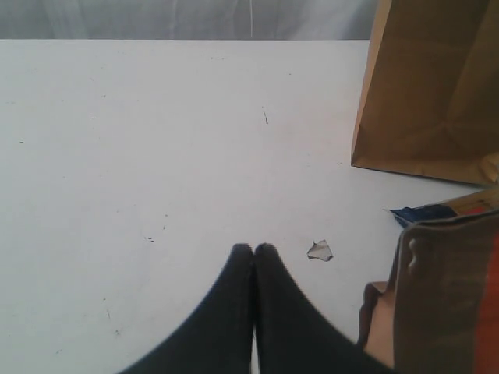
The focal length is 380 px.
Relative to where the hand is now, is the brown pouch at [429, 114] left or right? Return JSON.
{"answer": "right"}
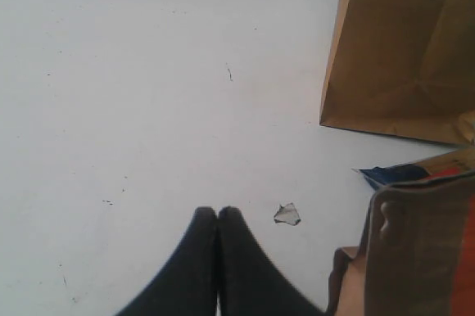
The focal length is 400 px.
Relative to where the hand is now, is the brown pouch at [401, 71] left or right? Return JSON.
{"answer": "right"}
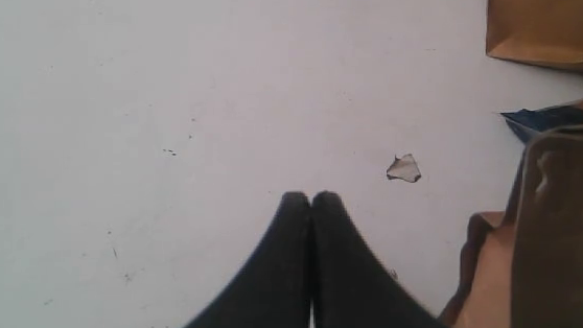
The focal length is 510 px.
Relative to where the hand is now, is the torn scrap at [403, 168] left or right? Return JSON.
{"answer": "right"}
